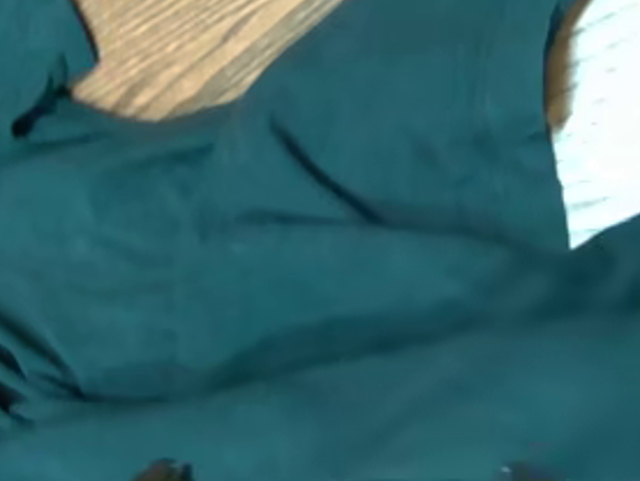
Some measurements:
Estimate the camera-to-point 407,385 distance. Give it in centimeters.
30.6 centimetres.
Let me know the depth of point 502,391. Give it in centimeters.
28.3 centimetres.
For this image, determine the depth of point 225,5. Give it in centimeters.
35.5 centimetres.
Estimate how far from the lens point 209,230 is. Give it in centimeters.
36.5 centimetres.
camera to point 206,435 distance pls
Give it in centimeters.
36.4 centimetres.
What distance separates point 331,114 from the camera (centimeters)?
32.4 centimetres.
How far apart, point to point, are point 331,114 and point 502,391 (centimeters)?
13.5 centimetres.
